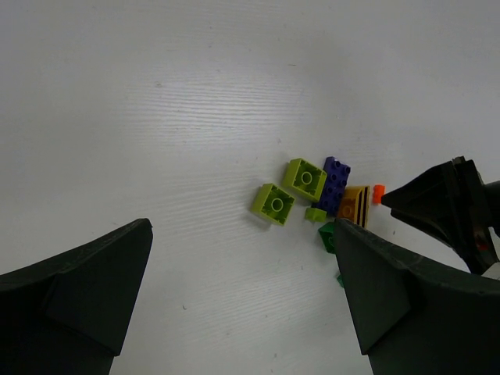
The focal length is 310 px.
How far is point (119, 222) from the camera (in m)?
0.255
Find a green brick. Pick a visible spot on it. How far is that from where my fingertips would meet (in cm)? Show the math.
Where the fingertips would meet: pixel (240, 225), depth ≈ 14.9 cm
Green brick: pixel (273, 203), depth ≈ 31.0 cm
Forward = object depth − fingertip depth = 31.0 − 14.9 = 16.1 cm
Right of the fingertips ≈ 2.8 cm
Down from the fingertips ≈ -0.4 cm
Distance = √(forward² + right² + down²) = √(16.1² + 2.8² + (-0.4)²) = 16.3 cm
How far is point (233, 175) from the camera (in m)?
0.303
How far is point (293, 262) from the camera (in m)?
0.334
